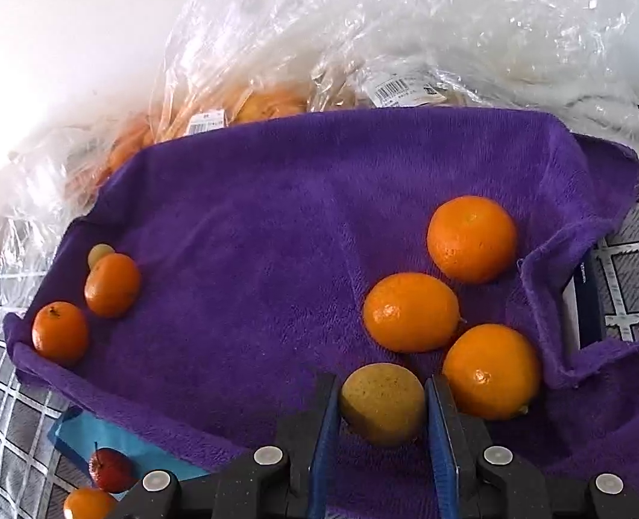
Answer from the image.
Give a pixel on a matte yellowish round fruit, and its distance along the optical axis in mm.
(x=383, y=404), 99 millimetres
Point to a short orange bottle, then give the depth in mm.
This image doesn't seem to have a short orange bottle in it.
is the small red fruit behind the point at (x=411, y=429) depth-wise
Yes.
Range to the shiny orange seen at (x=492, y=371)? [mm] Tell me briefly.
The depth of the shiny orange seen at (x=492, y=371) is 102 millimetres.
